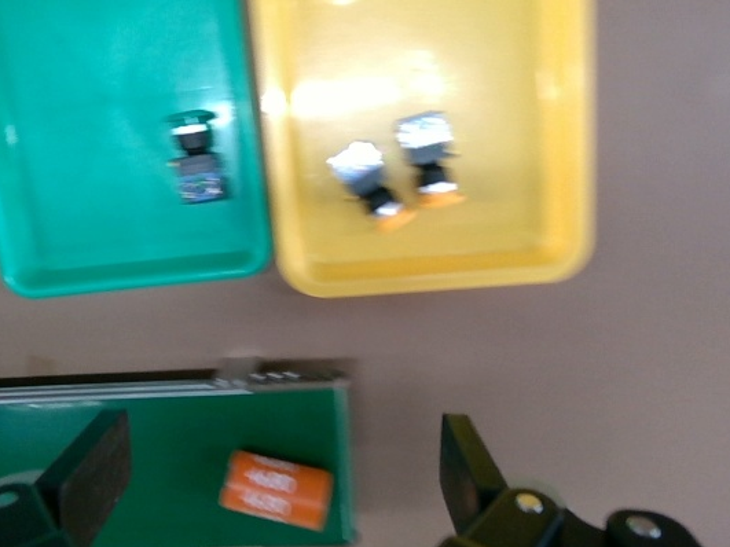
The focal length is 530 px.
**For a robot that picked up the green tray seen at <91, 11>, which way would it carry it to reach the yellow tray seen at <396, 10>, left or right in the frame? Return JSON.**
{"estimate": "right"}

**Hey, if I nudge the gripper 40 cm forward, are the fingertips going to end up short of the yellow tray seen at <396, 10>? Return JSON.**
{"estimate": false}

